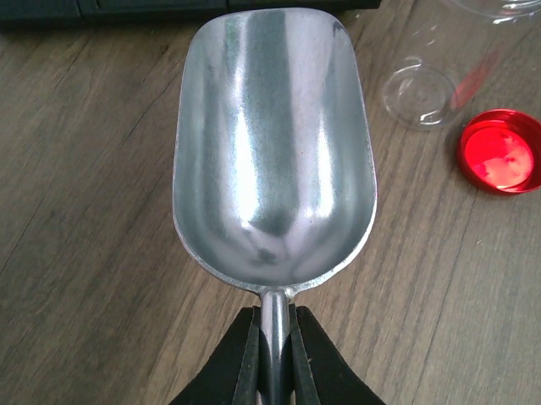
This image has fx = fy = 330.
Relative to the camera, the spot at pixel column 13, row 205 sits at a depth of 25.9 cm.
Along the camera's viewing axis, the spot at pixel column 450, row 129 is 25.3 cm out.
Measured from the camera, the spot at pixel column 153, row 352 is 21.9 cm away.
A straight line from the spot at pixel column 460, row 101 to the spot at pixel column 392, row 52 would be 7.0 cm long.
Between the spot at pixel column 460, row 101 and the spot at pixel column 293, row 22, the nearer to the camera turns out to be the spot at pixel column 293, row 22.
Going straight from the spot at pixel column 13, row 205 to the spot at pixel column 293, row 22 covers 26.1 cm.
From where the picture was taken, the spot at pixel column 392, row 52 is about 27.7 cm away.
